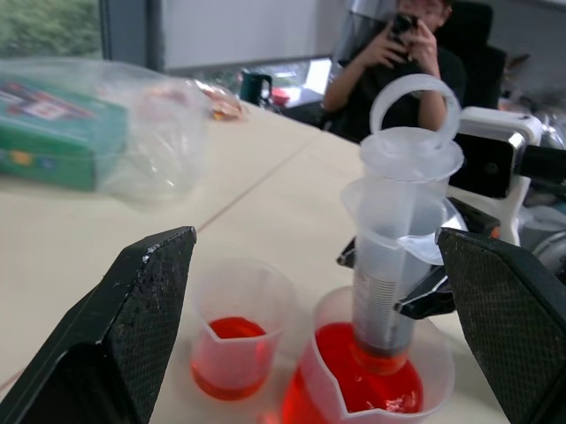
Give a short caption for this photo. Syringe in a cup of red liquid
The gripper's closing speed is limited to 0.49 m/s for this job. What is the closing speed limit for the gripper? The gripper's closing speed limit is 0.49 m/s.
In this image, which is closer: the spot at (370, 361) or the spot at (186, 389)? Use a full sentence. Of the spot at (370, 361) and the spot at (186, 389), the camera is closer to the spot at (370, 361).
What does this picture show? It shows a robot workspace where a clear syringe is dipped into a cup of red liquid on a light-coloured table.
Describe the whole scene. A large clear syringe stands with its tip in a plastic cup of red liquid on a pale table, and another cup of red liquid sits beside it. Dark gripper fingers reach in from both sides of the view, and a second dark gripper is at the syringe. In the background there is a green box with clear plastic wrapping, and a person holding up a dark device.
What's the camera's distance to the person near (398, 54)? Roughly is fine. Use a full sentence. The distance from the camera to the person near (398, 54) comes out to 979 millimetres.
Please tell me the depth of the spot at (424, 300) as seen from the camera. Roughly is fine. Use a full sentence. Judging by eye, the spot at (424, 300) is 150 millimetres from the camera.
